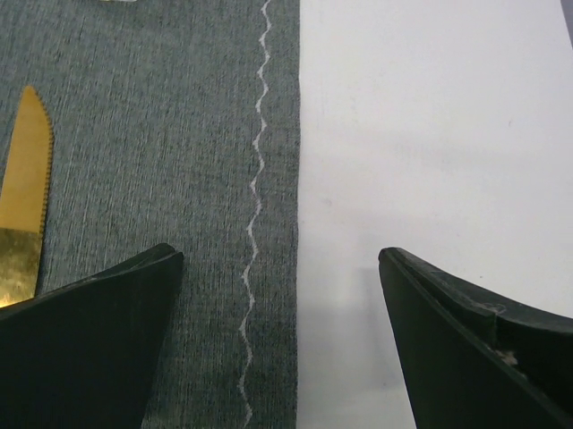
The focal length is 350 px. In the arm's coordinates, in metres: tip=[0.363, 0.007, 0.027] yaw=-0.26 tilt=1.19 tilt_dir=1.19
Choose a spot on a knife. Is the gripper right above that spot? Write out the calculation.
Knife: pixel (27, 174)
Where the gripper would land: (266, 263)
Gap right in the image ≈ -0.105 m
Gap up in the image ≈ 0.031 m
Image right, in the arm's axes = (cos(yaw), sin(yaw)) = (cos(-0.26), sin(-0.26)) = (0.966, -0.257)
Image up, in the arm's axes = (-sin(yaw), cos(yaw)) = (0.257, 0.966)
Move = gap right × image right + gap up × image up = -0.105 × (0.966, -0.257) + 0.031 × (0.257, 0.966) = (-0.093, 0.057) m
Target = tip + move = (0.363, 0.007) + (-0.093, 0.057) = (0.270, 0.064) m
Length of the move = √((-0.093)² + 0.057²) = 0.109 m
Lined up (within 0.02 m)? 0.109 ≥ 0.02, so no
